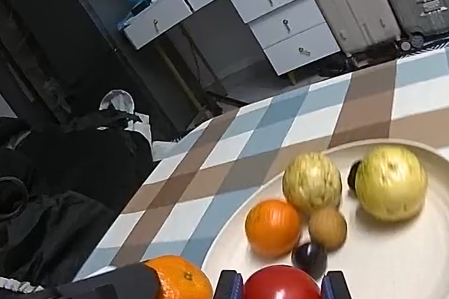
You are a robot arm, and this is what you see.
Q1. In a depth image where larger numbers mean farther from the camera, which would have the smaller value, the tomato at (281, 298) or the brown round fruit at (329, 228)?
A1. the tomato

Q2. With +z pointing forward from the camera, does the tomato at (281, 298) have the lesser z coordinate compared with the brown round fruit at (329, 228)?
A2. yes

